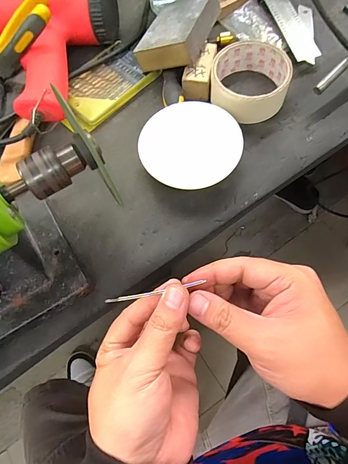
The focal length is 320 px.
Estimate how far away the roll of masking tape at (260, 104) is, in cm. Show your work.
Opposite edges: (251, 41), (251, 124)
Physical size ≈ 9.4 cm
Size in the image = 124 - 41 = 83 px
Distance from the camera = focal length · physical size / size in the image = 320 · 9.4 / 83 = 36.2 cm
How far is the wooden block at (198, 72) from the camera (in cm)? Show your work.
Opposite edges: (207, 43), (197, 100)
Physical size ≈ 6.8 cm
Size in the image = √((207 - 197)² + (100 - 43)²) = 58 px
Distance from the camera = focal length · physical size / size in the image = 320 · 6.8 / 58 = 37.5 cm
